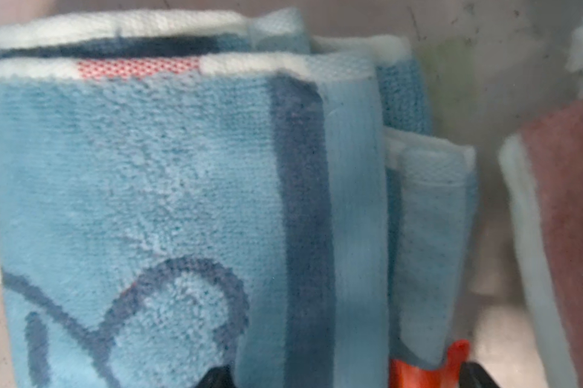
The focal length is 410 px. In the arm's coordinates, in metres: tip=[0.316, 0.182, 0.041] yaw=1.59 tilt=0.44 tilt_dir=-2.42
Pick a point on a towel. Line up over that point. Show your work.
Towel: at (548, 158)
Going straight down, the gripper lands at: (365, 317)
Error right in the image ≈ 0.044 m
Error up in the image ≈ 0.050 m
Image right, in the arm's axes = (cos(yaw), sin(yaw)) = (cos(1.59), sin(1.59)) = (-0.019, 1.000)
Image up, in the arm's axes = (-sin(yaw), cos(yaw)) = (-1.000, -0.019)
Move = error right · image right + error up · image up = 0.044 · (-0.019, 1.000) + 0.050 · (-1.000, -0.019) = (-0.051, 0.043) m
New position = tip + move = (0.316, 0.182) + (-0.051, 0.043) = (0.265, 0.225) m
Distance to move = √((-0.051)² + 0.043²) = 0.067 m
Lined up before the move (within 0.02 m)? 0.067 ≥ 0.02, so no
